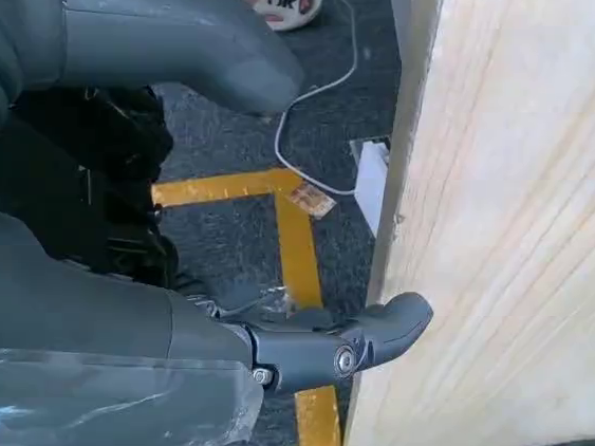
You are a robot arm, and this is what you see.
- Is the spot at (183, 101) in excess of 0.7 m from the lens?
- yes
